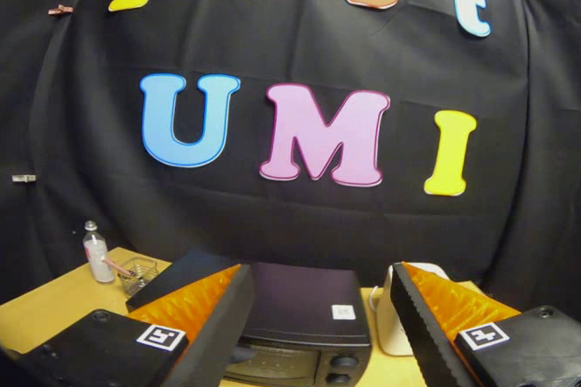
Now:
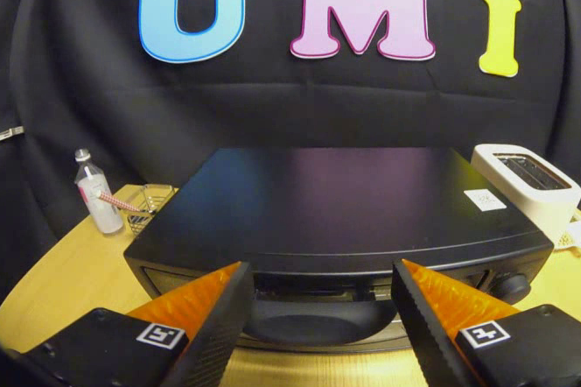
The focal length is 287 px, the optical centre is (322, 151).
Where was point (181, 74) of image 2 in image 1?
[172, 174]
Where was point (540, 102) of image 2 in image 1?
[489, 213]
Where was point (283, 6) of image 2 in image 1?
[258, 127]
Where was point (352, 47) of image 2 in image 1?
[309, 174]
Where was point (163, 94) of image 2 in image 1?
[157, 186]
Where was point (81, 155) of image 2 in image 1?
[90, 225]
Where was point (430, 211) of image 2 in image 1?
[293, 317]
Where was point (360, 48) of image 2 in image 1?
[316, 175]
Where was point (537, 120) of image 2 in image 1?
[485, 228]
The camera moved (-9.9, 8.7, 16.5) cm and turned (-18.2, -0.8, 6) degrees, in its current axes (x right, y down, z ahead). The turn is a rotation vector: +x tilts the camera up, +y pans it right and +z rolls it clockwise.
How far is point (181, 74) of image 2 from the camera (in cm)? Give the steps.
In image 1: (172, 174)
Lens distortion: too large to triangulate
Depth ≈ 58.9 cm
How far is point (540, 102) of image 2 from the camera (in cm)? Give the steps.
In image 1: (489, 213)
Lens distortion: too large to triangulate
Depth ≈ 71.9 cm
